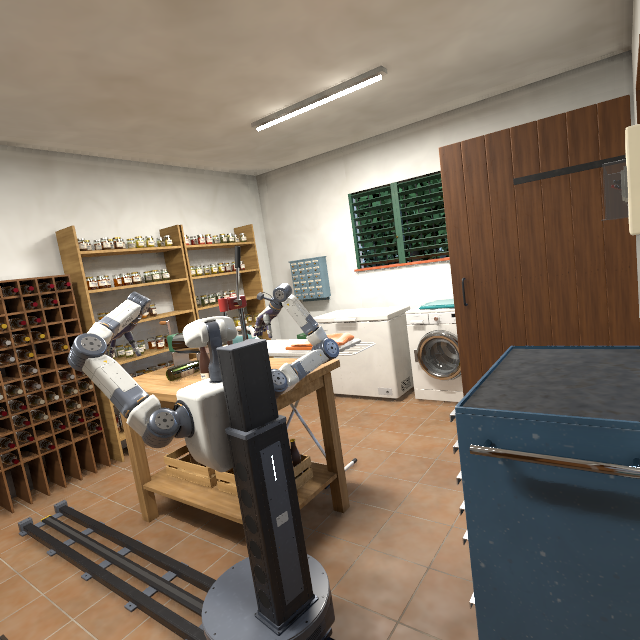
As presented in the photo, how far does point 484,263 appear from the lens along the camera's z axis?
280.7 cm

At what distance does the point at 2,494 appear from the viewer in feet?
9.68

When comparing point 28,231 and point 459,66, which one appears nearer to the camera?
point 459,66

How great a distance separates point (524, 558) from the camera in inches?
42.09

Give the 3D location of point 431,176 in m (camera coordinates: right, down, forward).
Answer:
(1.070, -1.377, 4.043)

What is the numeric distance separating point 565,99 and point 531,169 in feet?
4.34

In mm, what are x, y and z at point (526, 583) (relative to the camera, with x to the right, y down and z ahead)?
(528, 674, 1078)

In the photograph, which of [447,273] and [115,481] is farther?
[447,273]

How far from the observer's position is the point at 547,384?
1.20 m

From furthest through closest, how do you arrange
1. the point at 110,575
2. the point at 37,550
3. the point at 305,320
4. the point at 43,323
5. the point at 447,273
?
the point at 447,273
the point at 43,323
the point at 37,550
the point at 110,575
the point at 305,320

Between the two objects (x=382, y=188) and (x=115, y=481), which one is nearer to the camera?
(x=115, y=481)

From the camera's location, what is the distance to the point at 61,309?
11.217 ft

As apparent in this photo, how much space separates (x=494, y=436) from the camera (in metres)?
1.05

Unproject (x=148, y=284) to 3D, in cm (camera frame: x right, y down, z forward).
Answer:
(-152.6, -31.6, 375.1)

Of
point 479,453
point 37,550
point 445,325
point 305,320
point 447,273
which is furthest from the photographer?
point 447,273

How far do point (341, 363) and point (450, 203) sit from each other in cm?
199.0

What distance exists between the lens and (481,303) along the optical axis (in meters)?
2.87

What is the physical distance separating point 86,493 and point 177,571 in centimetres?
142.5

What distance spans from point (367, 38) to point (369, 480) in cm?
262.1

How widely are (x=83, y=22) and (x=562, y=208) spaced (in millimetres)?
2665

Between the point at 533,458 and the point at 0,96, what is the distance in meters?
3.20

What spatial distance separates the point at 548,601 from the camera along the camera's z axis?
41.50 inches

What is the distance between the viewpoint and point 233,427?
1.31m
